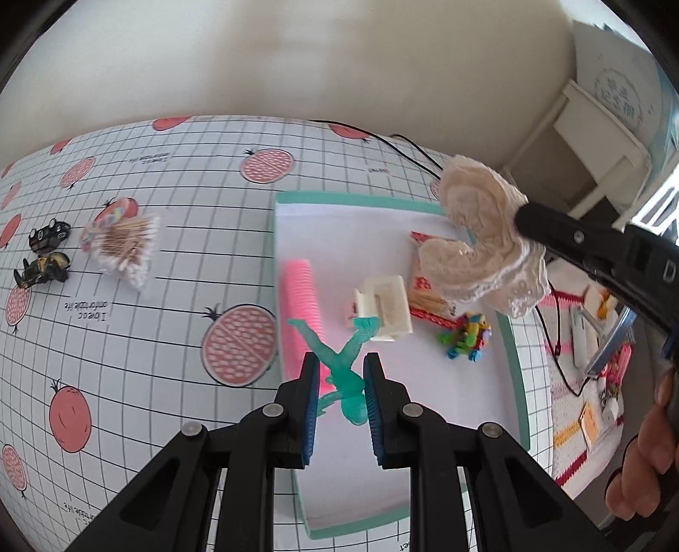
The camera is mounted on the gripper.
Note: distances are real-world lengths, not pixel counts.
Distance (the spot at column 440, row 394, the spot at column 362, row 465): 0.096 m
Distance (the spot at column 225, row 94, the spot at column 254, row 351): 0.436 m
measured depth of the spot at column 265, row 81: 0.347 m
far object the spot at column 132, row 161 vs the spot at column 440, row 394: the spot at column 132, row 161
depth of the spot at column 225, row 94: 0.356 m
